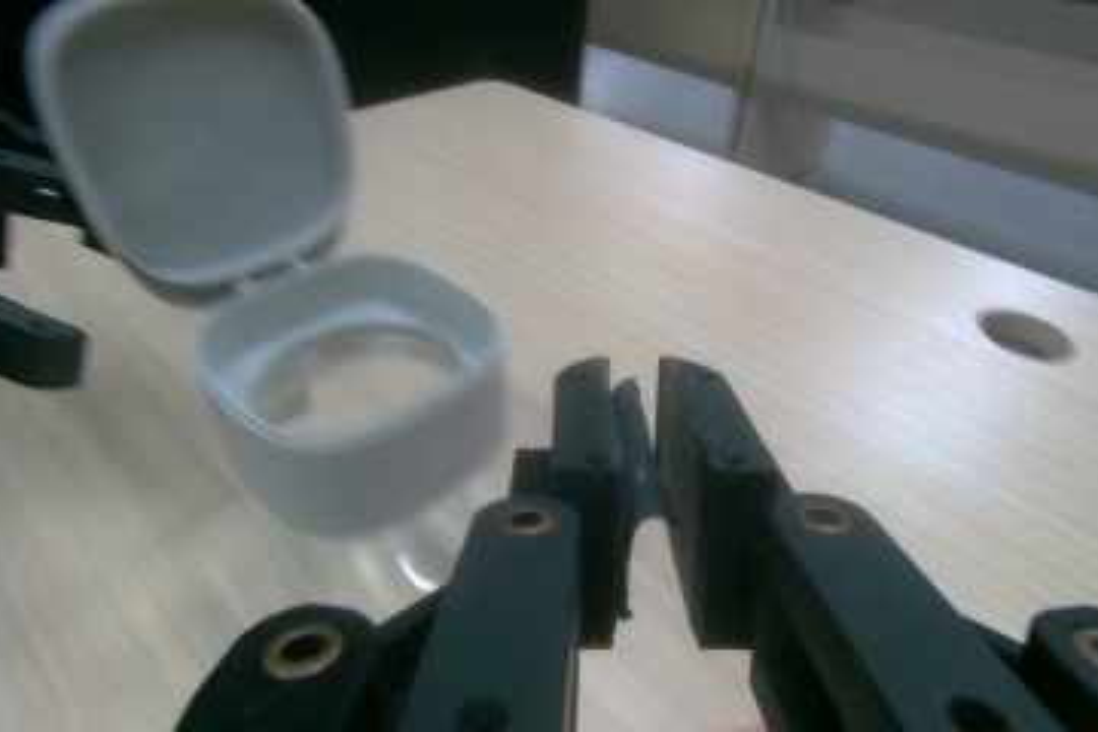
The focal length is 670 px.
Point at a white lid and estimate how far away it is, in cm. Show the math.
Position in the image: (190, 89)
Edge pixels: (53, 149), (346, 149)
Apparent size = 346 − 53 = 293 px
Actual size ≈ 7.6 cm
Distance = focal length × actual size ÷ apparent size = 670 × 7.6 ÷ 293 = 17.4 cm
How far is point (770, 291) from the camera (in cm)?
40.2
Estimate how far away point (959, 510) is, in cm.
27.6
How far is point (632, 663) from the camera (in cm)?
21.8
